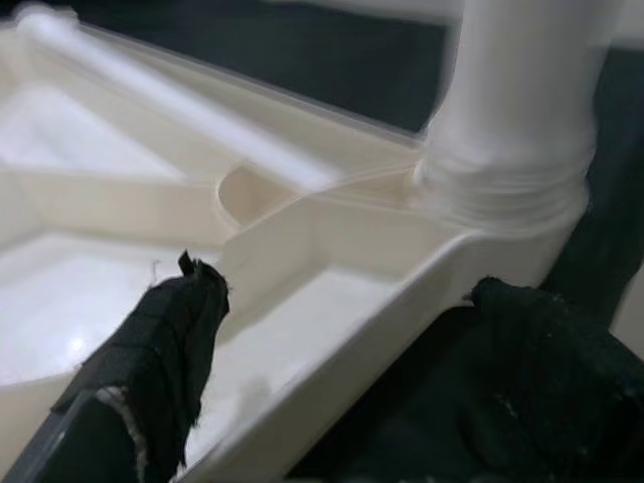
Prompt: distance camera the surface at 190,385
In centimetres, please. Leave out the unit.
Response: 7.9

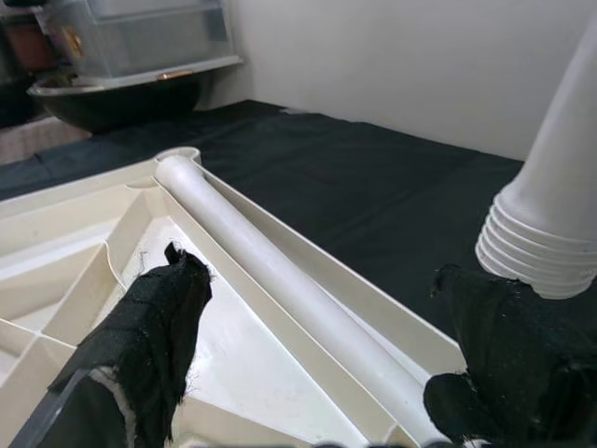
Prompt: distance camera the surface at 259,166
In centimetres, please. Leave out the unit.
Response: 48.3

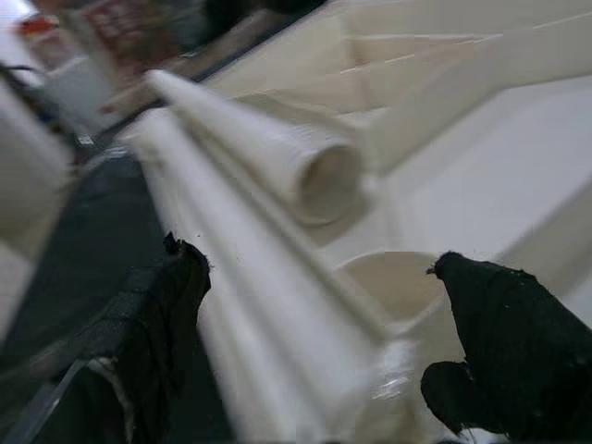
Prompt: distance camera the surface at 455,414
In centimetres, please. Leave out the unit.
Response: 8.1

